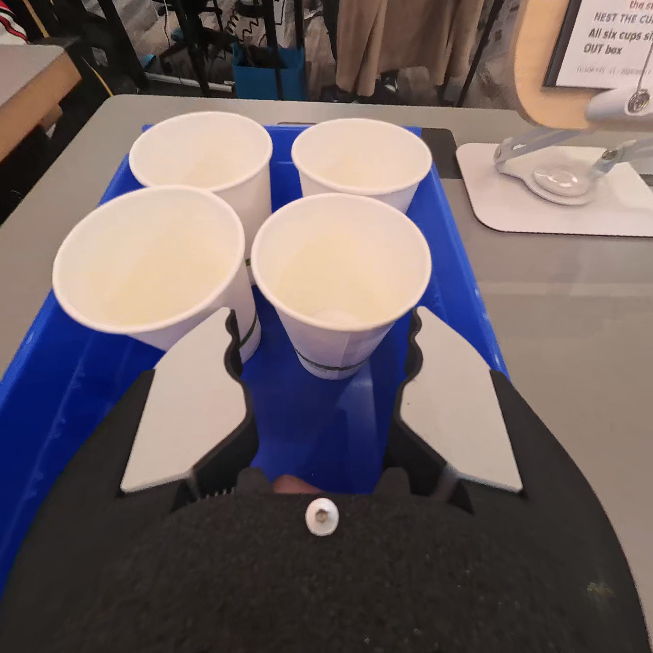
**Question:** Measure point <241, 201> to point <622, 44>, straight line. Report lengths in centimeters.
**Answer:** 25.5cm

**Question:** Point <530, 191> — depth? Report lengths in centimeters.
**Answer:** 33.2cm

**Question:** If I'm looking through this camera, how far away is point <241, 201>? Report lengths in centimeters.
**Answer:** 17.4cm

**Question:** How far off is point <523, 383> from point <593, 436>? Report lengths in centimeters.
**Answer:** 5.5cm

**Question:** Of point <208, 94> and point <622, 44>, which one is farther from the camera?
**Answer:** point <208, 94>

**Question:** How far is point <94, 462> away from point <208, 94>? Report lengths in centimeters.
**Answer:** 131.4cm

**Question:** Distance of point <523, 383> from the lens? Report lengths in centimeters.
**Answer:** 22.3cm

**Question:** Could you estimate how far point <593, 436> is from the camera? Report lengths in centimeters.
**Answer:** 20.4cm

